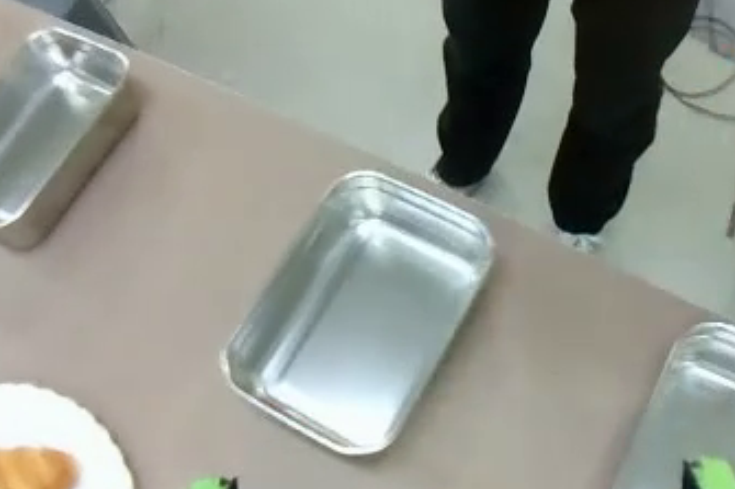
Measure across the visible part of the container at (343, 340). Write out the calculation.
Physical size ≈ 12.7 cm
Edges: (283, 263), (440, 356)
Apparent size = √((440 − 283)² + (356 − 263)²) = 182 px
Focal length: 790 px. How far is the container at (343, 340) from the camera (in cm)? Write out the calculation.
Depth = focal length × physical size ÷ apparent size = 790 × 12.7 ÷ 182 = 55.1 cm
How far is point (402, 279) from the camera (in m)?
0.580
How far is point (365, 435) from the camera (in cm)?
53.1
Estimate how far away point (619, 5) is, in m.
0.894
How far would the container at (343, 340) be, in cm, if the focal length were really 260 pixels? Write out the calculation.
Depth = focal length × physical size ÷ apparent size = 260 × 12.7 ÷ 182 = 18.1 cm
